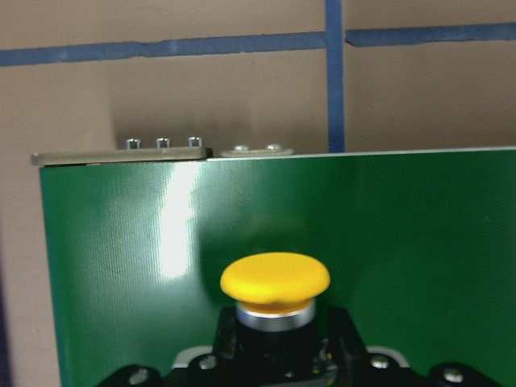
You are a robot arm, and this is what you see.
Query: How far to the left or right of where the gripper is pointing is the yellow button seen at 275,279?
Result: To be in line with the yellow button seen at 275,279, the fingertips should slide 7 mm to the left.
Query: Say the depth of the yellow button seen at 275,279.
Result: From the viewpoint of this photo, the yellow button seen at 275,279 is 143 mm away.
